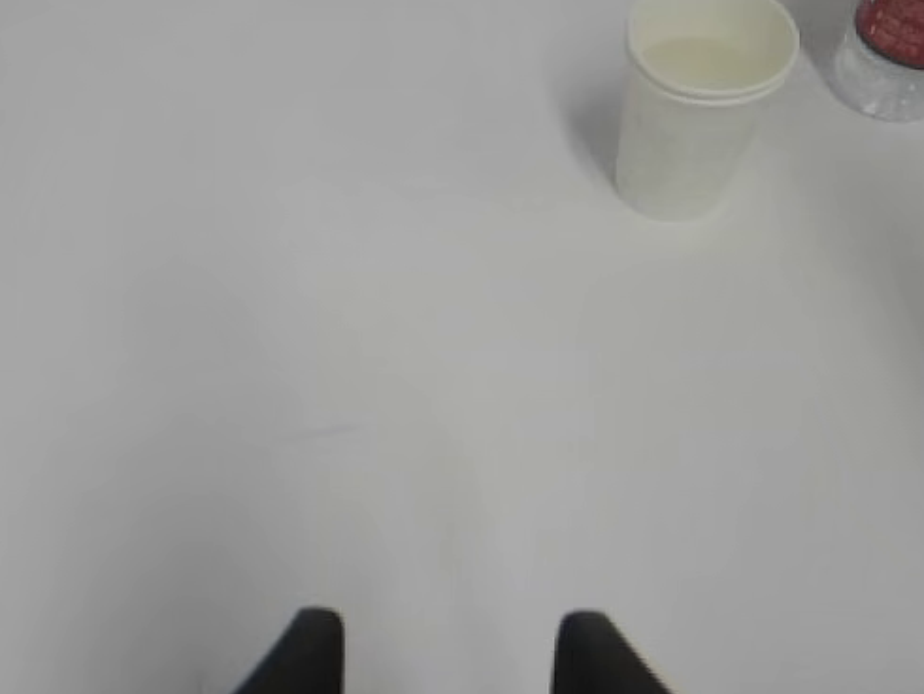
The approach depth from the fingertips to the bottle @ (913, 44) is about 360 mm.
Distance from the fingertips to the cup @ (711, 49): 342 mm.
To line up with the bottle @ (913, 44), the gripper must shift right.
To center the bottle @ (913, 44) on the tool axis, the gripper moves 213 mm to the right and 75 mm up.
